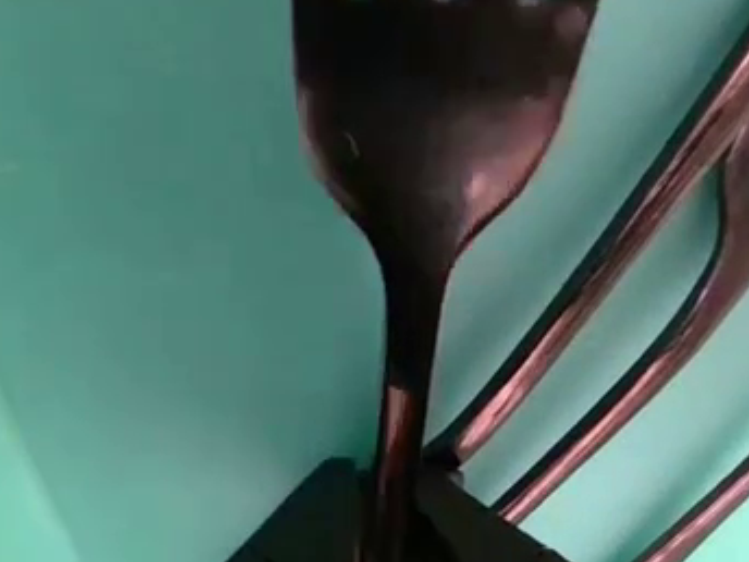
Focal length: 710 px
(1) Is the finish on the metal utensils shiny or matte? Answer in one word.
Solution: Shiny
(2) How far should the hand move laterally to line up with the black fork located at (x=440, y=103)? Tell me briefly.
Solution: 0.2 centimetres right to line up with the black fork located at (x=440, y=103).
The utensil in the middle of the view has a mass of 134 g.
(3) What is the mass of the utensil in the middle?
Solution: 134 g
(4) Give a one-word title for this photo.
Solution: Cutlery
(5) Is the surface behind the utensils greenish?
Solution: Yes, it's green.
